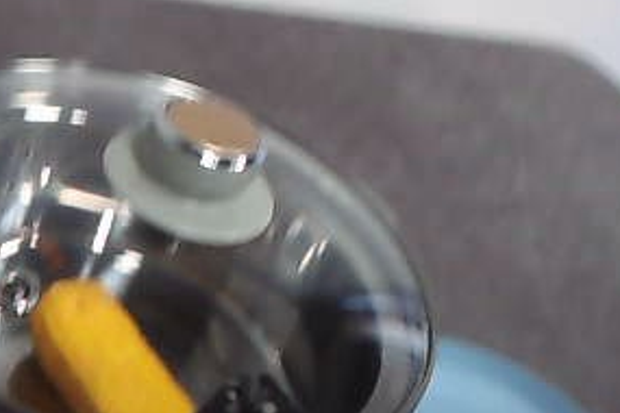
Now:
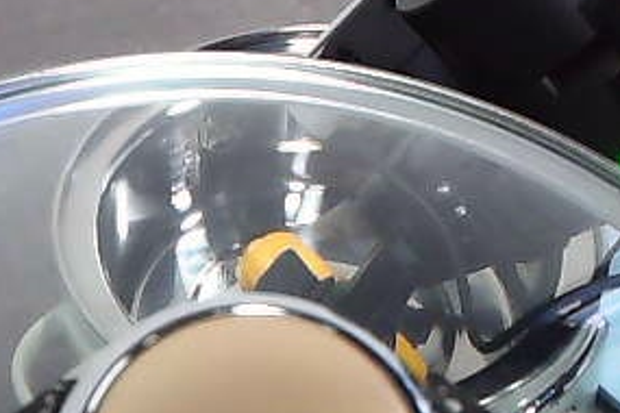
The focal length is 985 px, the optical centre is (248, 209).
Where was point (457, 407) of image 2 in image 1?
on the gripper
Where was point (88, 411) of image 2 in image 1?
moved
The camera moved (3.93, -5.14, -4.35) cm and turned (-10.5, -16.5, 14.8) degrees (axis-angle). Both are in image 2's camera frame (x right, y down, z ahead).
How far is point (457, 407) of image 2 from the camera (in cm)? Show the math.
Same point in image 1: it moves with the camera, so can't triangulate
Estimated depth ≈ 11.8 cm
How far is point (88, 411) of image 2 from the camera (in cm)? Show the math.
Same point in image 1: it moved, so can't triangulate
Estimated depth ≈ 10.4 cm
